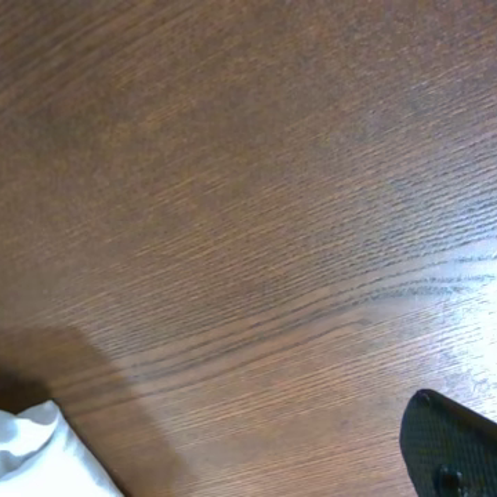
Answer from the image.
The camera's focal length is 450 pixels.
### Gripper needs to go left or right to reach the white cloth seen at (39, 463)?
left

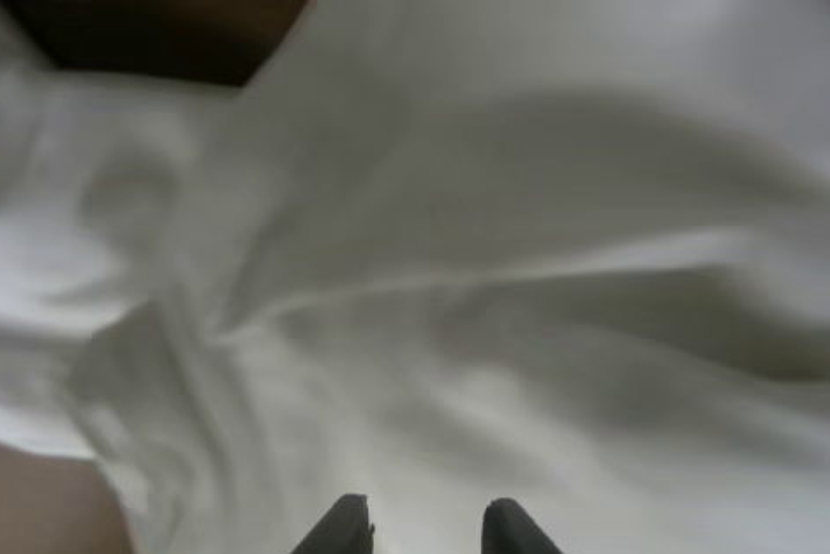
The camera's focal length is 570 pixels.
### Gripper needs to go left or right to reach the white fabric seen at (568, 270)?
right

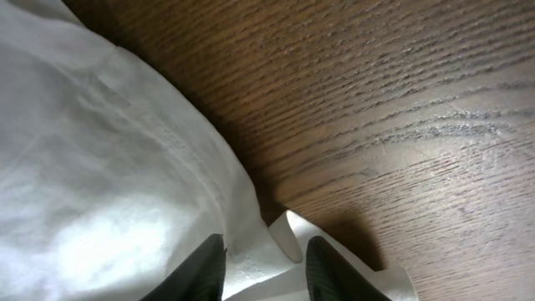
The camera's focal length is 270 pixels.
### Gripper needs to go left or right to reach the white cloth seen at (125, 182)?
left

